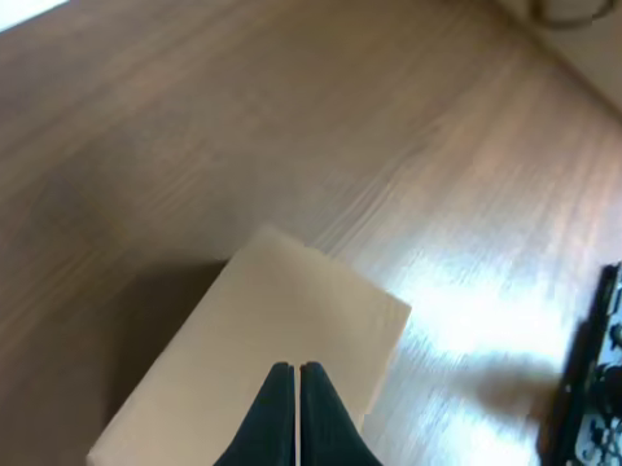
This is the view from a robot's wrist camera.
At what distance from the camera does the surface at column 134, row 140 appear?
Answer:
Roughly 42.9cm.
Please report the distance between the lens and the surface at column 144, row 56.
Answer:
Roughly 47.0cm.
Estimate how far from the lens the surface at column 561, row 447 is.
Answer:
Roughly 46.6cm.
Compute the norm of the vector from the surface at column 454, row 152 to the surface at column 482, row 183.
Answer:
Roughly 5.8cm.
Estimate the distance from the camera to the surface at column 482, row 183.
Answer:
Roughly 58.5cm.
What depth would a depth sensor at the camera report for the surface at column 454, row 152?
Answer:
Roughly 58.7cm.
Would you say the surface at column 125, row 373 is behind the surface at column 614, row 185, depth-wise, from the camera's view?
Answer:
Nope.
